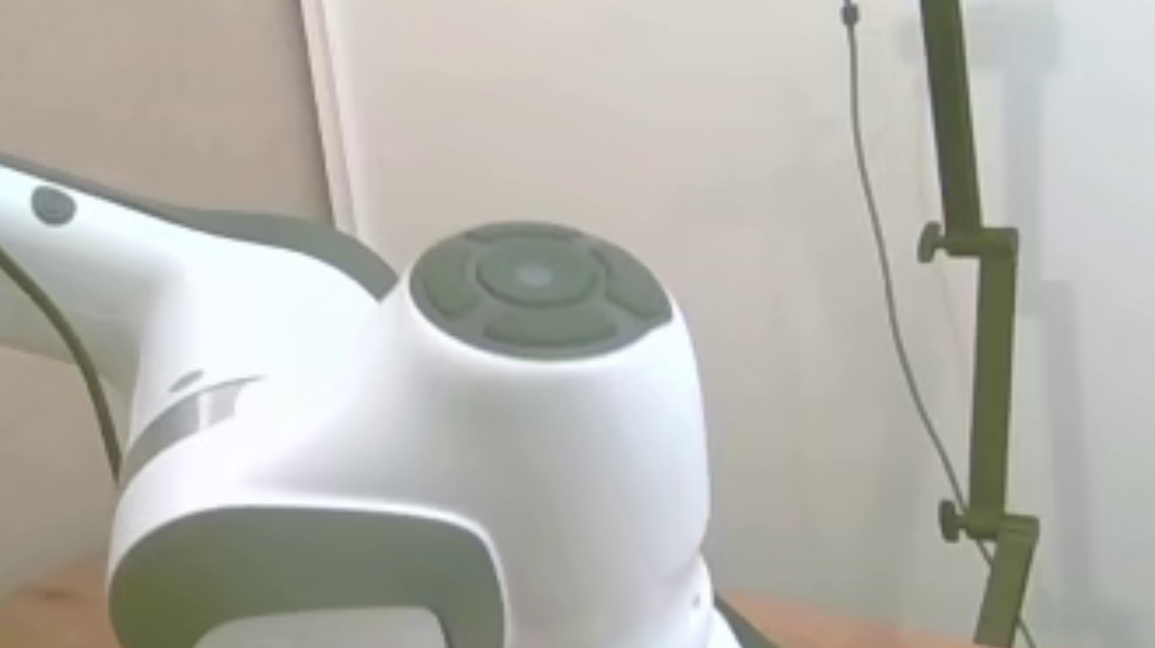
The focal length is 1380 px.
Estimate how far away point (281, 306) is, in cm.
43.4
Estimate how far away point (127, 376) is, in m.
0.466
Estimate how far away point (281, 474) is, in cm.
36.8
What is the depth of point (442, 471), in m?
0.367
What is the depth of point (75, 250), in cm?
44.1
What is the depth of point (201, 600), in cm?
36.3
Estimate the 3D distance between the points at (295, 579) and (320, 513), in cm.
1.8
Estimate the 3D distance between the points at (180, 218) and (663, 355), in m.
0.185
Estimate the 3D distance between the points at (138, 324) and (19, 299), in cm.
3.9
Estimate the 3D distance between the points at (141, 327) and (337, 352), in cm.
10.7
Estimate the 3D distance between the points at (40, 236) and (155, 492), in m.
0.106
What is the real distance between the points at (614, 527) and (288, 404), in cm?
9.5
